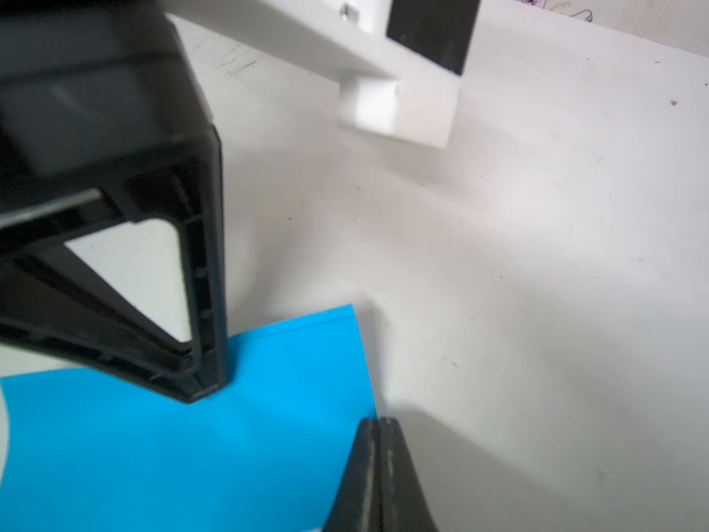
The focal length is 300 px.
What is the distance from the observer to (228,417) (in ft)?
0.335

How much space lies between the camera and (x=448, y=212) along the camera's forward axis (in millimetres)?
141

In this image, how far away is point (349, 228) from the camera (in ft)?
0.453

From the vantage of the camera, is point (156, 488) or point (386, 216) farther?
point (386, 216)

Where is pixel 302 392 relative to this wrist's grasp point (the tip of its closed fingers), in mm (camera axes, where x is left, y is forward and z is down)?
(24, 9, -10)

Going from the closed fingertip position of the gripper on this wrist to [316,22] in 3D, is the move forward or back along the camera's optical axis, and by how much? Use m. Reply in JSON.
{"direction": "back", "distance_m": 0.031}

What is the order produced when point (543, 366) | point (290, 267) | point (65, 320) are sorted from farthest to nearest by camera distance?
point (290, 267) → point (543, 366) → point (65, 320)

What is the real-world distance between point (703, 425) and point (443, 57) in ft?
0.460

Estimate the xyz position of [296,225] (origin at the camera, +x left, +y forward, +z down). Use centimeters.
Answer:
(2.6, 14.0, -1.7)

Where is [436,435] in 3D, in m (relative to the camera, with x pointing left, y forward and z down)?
(-0.027, 0.096, 0.052)

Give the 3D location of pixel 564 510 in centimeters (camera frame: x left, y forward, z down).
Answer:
(-6.2, 8.4, 6.7)

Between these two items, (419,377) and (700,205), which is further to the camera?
(700,205)

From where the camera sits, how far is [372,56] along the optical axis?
0.075 meters

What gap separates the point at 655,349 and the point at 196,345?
0.161 meters

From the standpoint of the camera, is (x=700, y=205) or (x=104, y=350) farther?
(x=700, y=205)

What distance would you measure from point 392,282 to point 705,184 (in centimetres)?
17.8

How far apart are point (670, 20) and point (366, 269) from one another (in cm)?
37.5

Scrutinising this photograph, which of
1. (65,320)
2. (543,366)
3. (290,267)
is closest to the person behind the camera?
(65,320)

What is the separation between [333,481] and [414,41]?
0.399 ft

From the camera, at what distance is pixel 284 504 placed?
9.0 centimetres

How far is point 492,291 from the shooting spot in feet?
0.393

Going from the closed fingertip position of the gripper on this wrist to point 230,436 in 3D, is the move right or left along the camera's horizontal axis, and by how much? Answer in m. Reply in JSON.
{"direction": "left", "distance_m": 0.046}

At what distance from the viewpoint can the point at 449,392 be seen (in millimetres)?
102

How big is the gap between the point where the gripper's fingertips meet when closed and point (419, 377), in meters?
0.024

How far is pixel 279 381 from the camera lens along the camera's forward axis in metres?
0.106

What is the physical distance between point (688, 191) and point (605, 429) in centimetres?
13.5

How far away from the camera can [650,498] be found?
0.084 meters
